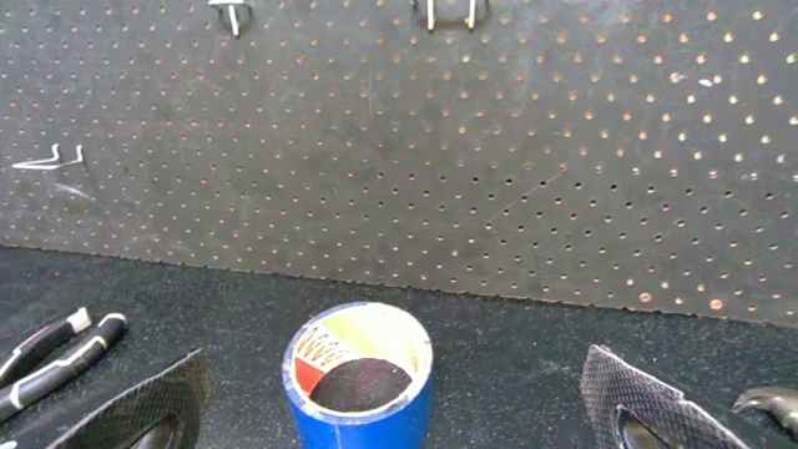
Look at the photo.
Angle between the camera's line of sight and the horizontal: 29 deg
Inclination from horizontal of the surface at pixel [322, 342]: 89 deg
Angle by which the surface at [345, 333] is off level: 89 deg
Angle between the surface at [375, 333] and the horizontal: 89 deg
